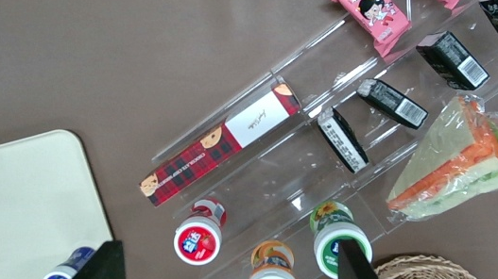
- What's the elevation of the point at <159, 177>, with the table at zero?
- About 11.2 centimetres.
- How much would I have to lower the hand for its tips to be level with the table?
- About 42.4 centimetres.
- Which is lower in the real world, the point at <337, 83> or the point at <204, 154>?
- The point at <337, 83>.
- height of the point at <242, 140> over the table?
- About 11.2 centimetres.
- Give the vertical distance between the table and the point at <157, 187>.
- About 11.2 centimetres.
